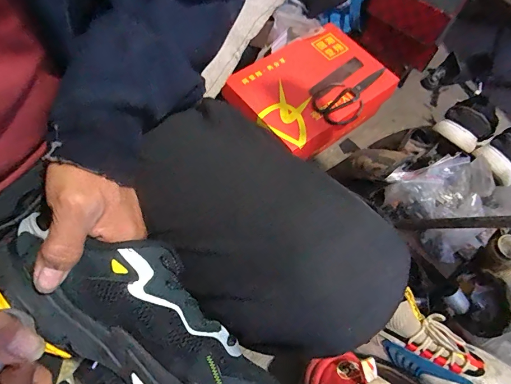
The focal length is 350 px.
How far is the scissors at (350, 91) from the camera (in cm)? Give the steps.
Opposite edges: (313, 94), (383, 74)
Actual size parallel to the image plane ≈ 14.7 cm
Apparent size = √((383 - 313)² + (94 - 74)²) = 73 px
Distance = focal length × actual size / apparent size = 350 × 14.7 / 73 = 70.5 cm
